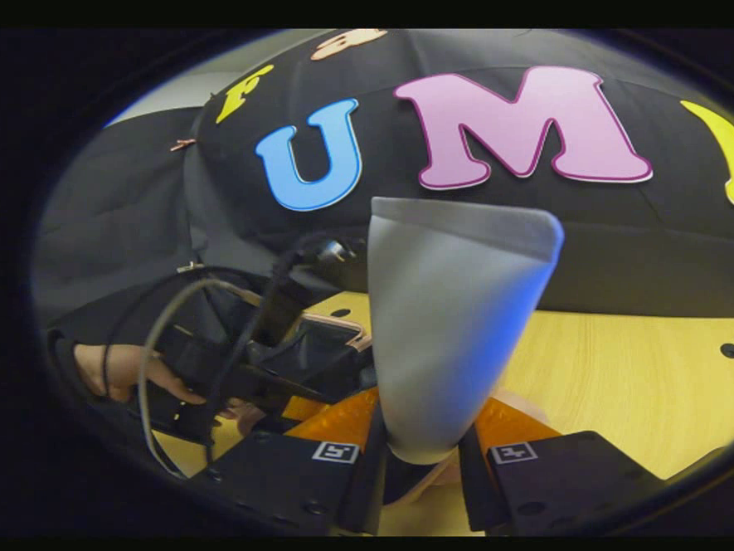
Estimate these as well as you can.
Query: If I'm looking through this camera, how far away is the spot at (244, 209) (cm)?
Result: Around 66.3 centimeters.
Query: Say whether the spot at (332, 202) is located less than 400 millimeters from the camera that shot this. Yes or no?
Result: No.
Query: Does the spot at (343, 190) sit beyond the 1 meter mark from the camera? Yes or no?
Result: No.
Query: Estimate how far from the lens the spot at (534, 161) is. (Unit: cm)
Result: Around 26.5 centimeters.
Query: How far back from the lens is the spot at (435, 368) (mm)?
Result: Around 63 millimeters.
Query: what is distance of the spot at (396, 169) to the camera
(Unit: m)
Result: Around 0.419 meters.
